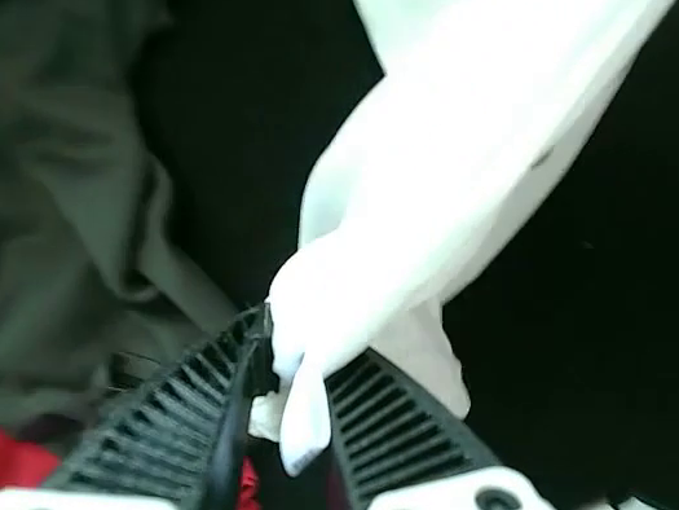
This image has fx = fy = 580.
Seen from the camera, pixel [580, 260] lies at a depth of 0.296 m.
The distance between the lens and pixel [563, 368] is 0.298 m.
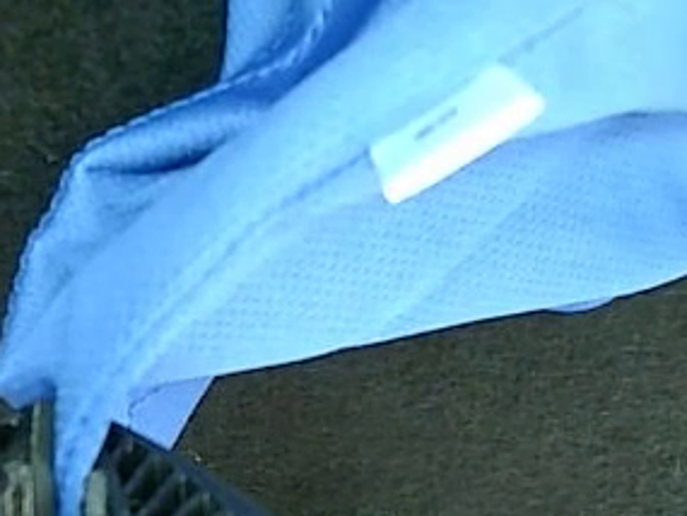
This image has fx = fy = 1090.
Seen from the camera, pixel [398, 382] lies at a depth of 0.211 m.
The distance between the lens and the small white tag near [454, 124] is 0.142 m.
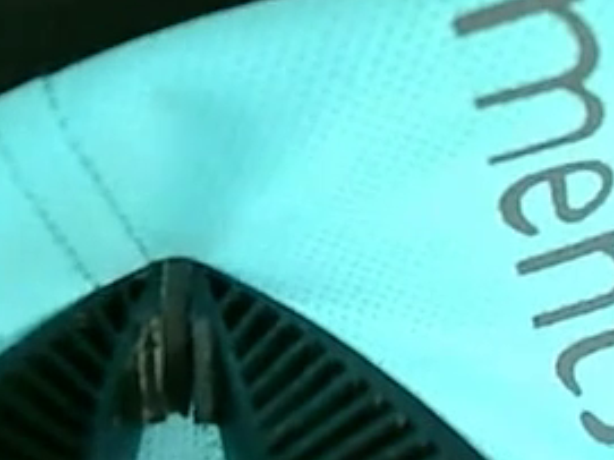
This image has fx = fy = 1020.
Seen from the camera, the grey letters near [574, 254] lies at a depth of 0.139 m.
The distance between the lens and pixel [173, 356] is 0.125 m.
